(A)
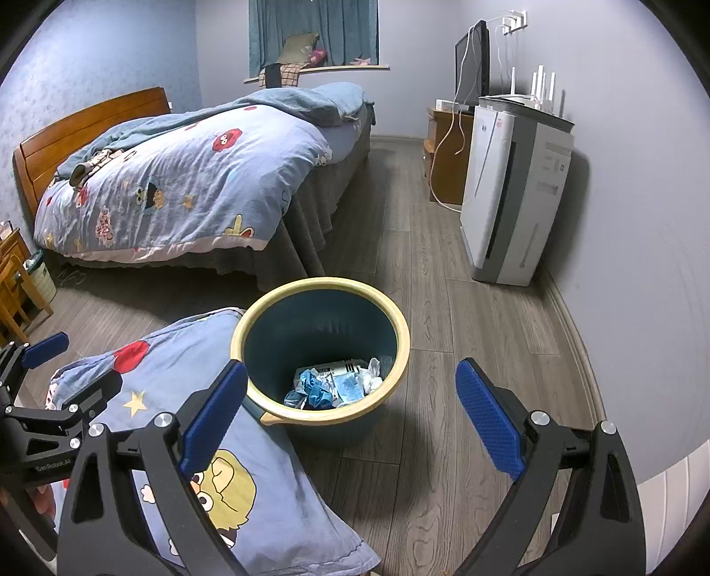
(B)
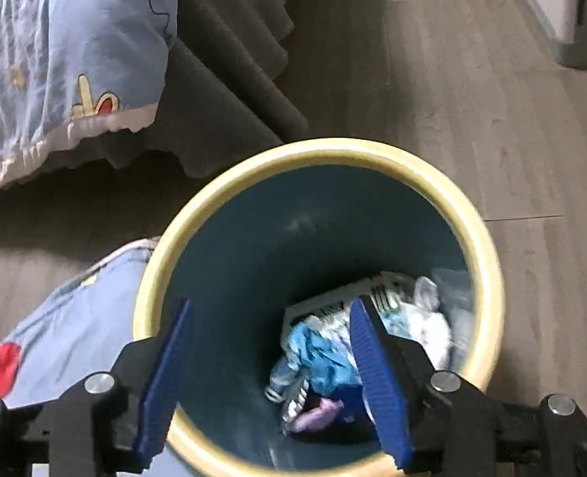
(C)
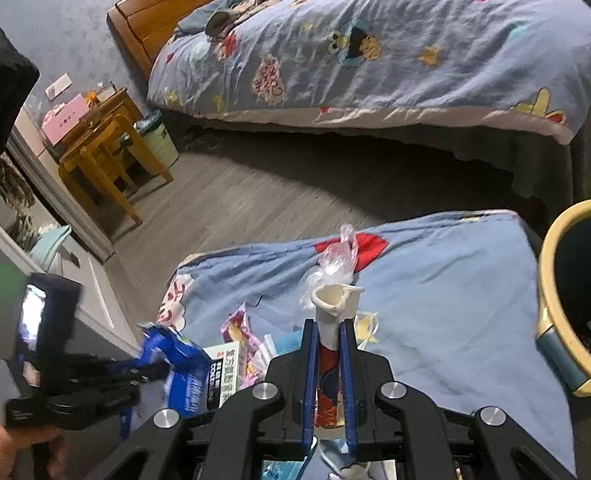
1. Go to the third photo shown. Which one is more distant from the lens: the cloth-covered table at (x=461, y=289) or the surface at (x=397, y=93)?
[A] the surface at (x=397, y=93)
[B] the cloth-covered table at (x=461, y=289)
A
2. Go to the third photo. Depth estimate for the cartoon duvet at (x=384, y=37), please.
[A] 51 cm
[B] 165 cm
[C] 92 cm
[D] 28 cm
A
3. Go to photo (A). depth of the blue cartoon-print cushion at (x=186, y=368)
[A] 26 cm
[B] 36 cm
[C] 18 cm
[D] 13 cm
B
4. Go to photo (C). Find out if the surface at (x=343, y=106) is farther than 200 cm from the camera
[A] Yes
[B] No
B
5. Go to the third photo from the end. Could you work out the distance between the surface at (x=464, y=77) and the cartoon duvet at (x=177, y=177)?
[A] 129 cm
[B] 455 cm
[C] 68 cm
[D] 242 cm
A
